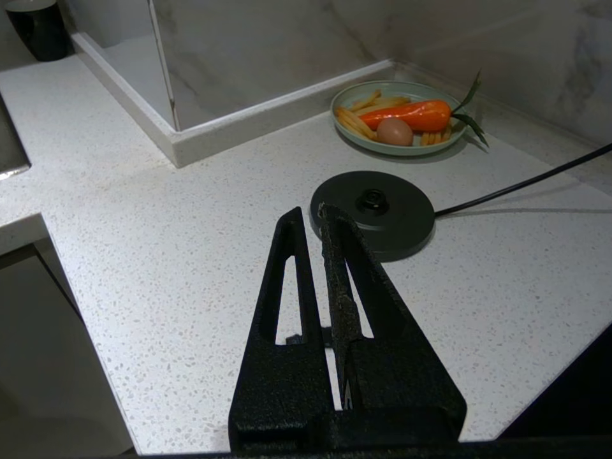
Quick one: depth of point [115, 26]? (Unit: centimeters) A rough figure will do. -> 56
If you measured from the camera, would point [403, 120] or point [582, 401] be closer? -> point [582, 401]
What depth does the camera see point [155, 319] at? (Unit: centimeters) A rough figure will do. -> 38
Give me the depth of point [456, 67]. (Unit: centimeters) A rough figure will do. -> 64
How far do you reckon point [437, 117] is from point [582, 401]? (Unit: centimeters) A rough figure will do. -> 38
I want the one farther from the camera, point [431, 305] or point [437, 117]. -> point [437, 117]
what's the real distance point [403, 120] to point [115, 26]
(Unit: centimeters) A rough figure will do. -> 42
